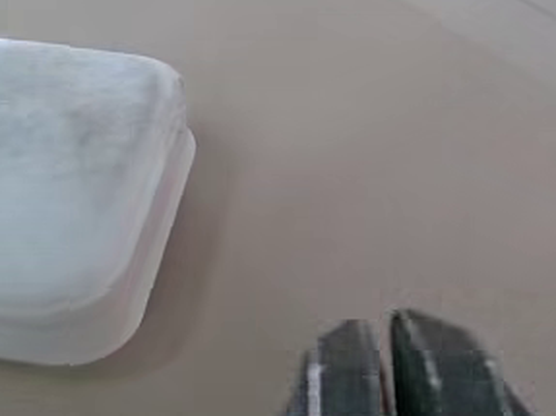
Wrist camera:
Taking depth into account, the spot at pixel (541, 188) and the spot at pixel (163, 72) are 0.110 meters apart.
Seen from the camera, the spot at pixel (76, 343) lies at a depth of 0.173 meters.
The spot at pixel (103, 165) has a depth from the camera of 0.183 meters.
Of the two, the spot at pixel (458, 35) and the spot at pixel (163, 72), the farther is the spot at pixel (458, 35).
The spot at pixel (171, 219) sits 0.201 meters from the camera.
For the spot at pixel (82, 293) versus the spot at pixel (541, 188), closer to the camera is the spot at pixel (82, 293).
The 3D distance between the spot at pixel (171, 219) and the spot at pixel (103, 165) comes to 0.026 meters.
